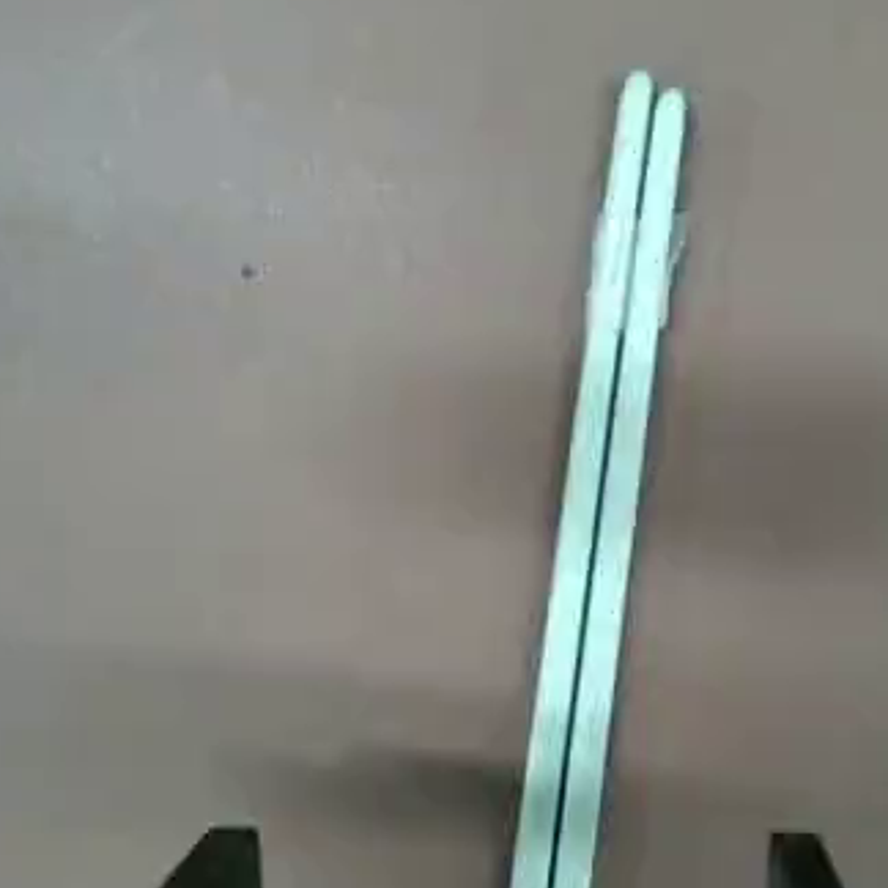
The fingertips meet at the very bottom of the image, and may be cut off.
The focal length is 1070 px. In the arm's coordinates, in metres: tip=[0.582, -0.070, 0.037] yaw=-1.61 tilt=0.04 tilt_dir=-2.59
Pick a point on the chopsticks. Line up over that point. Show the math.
Chopsticks: at (596, 590)
Spot straight below the gripper: (528, 768)
Gap right in the image: about 0.013 m
Gap up in the image: about 0.033 m
Image right, in the arm's axes = (cos(yaw), sin(yaw)) = (cos(-1.61), sin(-1.61)) = (-0.039, -0.999)
Image up, in the arm's axes = (-sin(yaw), cos(yaw)) = (0.999, -0.039)
Move = gap right * image right + gap up * image up = 0.013 * (-0.039, -0.999) + 0.033 * (0.999, -0.039) = (0.032, -0.014) m
New position = tip + move = (0.582, -0.070) + (0.032, -0.014) = (0.614, -0.084) m
Distance to move = sqrt(0.032^2 + (-0.014)^2) = 0.035 m
Lined up before moving (within 0.02 m)? 0.035 >= 0.02, so no
